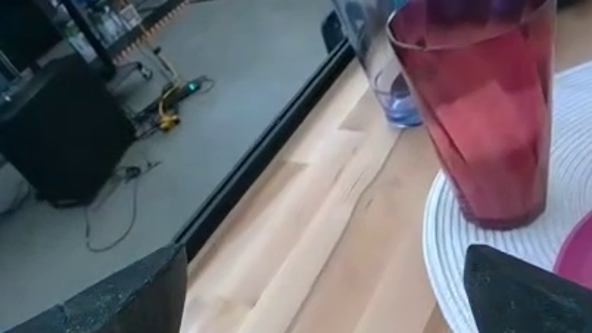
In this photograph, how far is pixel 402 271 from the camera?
35.0 centimetres

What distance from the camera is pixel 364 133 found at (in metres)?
0.497

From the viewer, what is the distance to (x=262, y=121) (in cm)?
231.4

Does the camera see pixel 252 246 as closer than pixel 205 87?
Yes

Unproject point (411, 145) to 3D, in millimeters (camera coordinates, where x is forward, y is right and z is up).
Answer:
(453, 109, 20)

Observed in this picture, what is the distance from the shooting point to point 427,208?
1.254ft

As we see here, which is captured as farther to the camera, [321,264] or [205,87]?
[205,87]

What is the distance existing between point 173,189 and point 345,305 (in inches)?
76.09

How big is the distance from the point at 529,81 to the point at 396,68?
0.181 metres

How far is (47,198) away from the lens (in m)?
2.445

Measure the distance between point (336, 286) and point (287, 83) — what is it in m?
2.211

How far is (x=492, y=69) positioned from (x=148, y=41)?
361.2 centimetres

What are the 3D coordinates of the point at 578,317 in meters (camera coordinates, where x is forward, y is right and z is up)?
(0.072, 0.043, -0.023)

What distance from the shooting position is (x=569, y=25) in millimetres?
494

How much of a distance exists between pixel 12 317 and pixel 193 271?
6.350 ft

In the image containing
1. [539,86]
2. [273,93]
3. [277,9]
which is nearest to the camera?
[539,86]

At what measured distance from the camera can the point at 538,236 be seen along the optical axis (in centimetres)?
32.6

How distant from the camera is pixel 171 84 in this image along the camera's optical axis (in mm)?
3100

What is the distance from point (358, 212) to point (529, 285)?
33.0 cm

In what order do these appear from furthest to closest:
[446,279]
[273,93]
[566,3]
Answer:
[273,93]
[566,3]
[446,279]

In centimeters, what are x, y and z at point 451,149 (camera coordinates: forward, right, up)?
(30.7, 9.9, 1.1)

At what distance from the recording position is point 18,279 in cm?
214.5

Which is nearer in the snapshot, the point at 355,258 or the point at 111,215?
the point at 355,258
